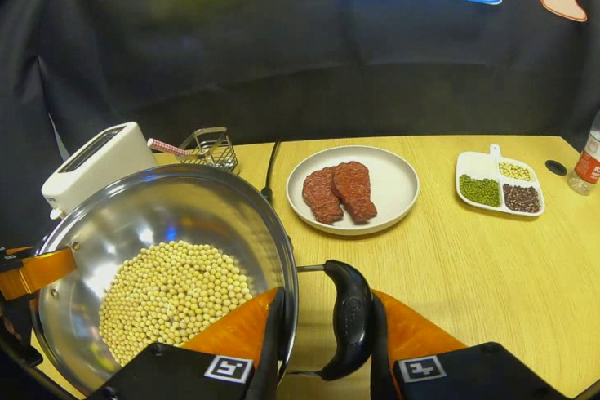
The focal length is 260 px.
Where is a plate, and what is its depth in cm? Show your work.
Position in the image: (392, 174)
Opposite edges: (286, 190), (418, 190)
Size in pixels = 418 - 286 = 132 px
Physical size: about 21.0 cm
Depth = focal length * physical size / size in pixels = 260 * 21.0 / 132 = 41.4 cm
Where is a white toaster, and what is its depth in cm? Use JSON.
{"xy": [116, 156], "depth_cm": 33.3}
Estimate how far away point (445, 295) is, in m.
0.261
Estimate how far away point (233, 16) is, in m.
0.426
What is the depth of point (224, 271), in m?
0.193
